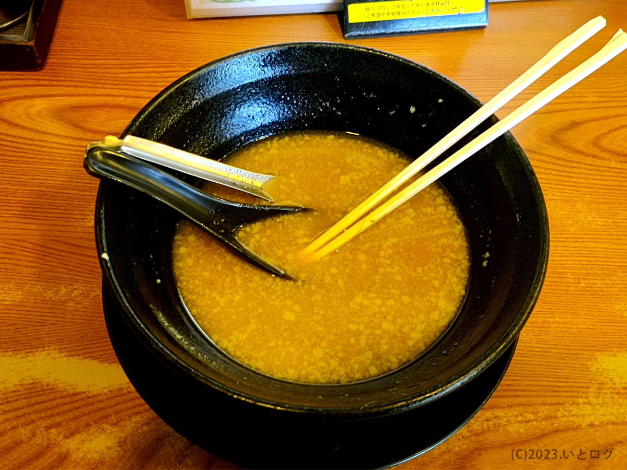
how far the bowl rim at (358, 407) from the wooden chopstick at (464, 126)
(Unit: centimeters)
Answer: 15.5 centimeters
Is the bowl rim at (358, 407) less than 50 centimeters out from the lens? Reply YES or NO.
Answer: YES
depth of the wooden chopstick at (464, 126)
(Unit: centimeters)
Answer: 40.4 centimeters
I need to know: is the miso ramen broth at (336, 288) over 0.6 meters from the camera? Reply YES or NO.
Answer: NO
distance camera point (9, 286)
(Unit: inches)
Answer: 17.0 inches
